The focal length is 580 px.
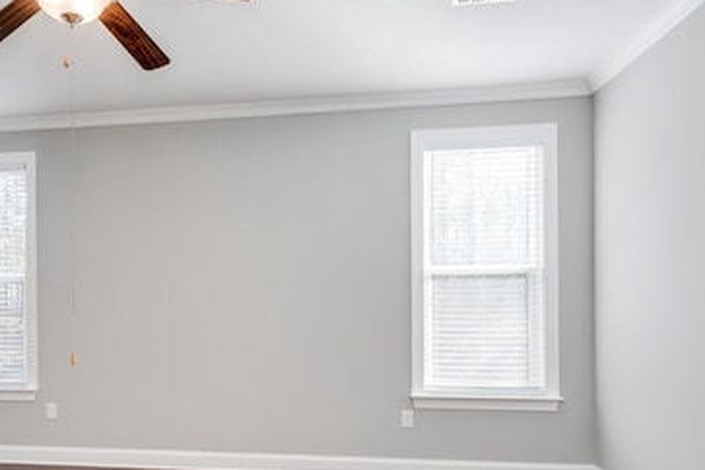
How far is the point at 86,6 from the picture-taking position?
6.46 feet

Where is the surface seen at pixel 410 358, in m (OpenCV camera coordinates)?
(0.38, 0.86, 4.08)

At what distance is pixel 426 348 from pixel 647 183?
62.9 inches

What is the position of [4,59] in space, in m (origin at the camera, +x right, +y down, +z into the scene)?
(-2.02, -1.03, 3.23)

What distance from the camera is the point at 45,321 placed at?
13.4 ft

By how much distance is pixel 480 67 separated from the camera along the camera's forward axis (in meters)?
3.89

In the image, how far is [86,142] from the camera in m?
4.27

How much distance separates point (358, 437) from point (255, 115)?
7.92 ft

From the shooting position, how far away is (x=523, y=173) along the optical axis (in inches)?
168

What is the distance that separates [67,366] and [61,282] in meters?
0.64

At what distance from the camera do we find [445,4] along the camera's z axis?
122 inches

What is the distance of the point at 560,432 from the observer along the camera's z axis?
160 inches

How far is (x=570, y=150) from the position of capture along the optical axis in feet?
14.0

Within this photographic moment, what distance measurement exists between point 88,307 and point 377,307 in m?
2.15

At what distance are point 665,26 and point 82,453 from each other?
4486mm

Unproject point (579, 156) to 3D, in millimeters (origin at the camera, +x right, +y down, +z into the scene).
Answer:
(1456, -491, 4262)

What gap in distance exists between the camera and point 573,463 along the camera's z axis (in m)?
4.04

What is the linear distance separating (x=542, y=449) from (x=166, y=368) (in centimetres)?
266
